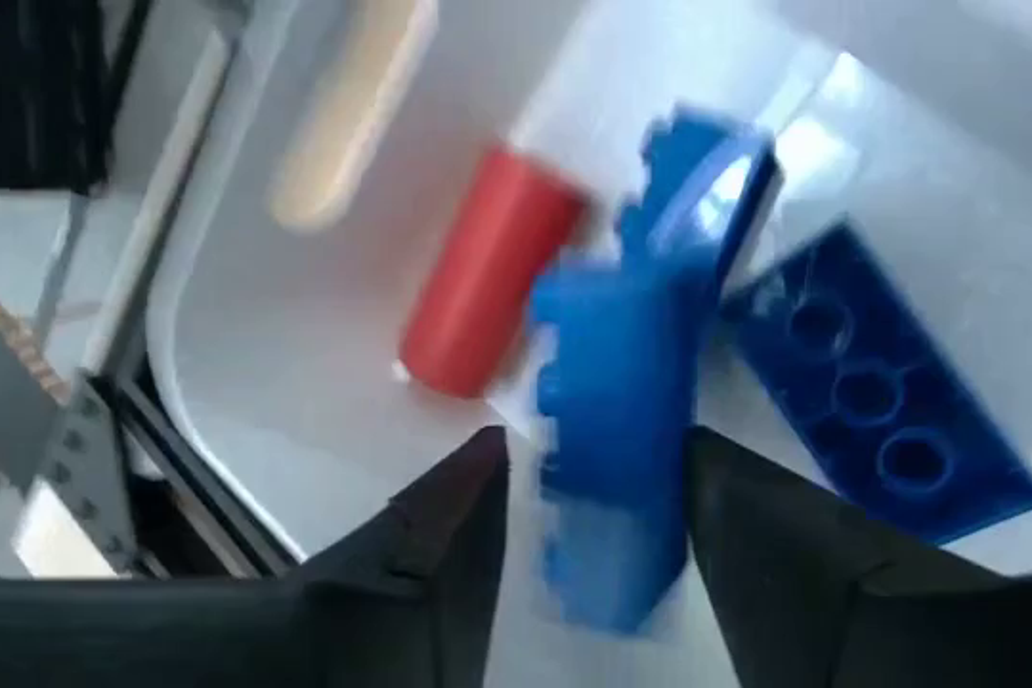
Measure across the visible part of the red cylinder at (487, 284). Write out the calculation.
Physical span ≈ 6.0 cm
Opposite edges: (437, 390), (545, 164)
Span in the image = sqrt((545 - 437)^2 + (390 - 164)^2) = 250 px
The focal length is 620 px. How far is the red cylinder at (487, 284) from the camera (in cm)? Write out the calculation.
Distance from the camera = focal length * physical span / span in the image = 620 * 6.0 / 250 = 14.9 cm
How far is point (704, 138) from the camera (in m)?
0.117
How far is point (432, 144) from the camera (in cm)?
14.1
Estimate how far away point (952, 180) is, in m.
0.130
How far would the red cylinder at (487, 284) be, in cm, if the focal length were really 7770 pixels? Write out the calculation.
Distance from the camera = focal length * physical span / span in the image = 7770 * 6.0 / 250 = 186.5 cm
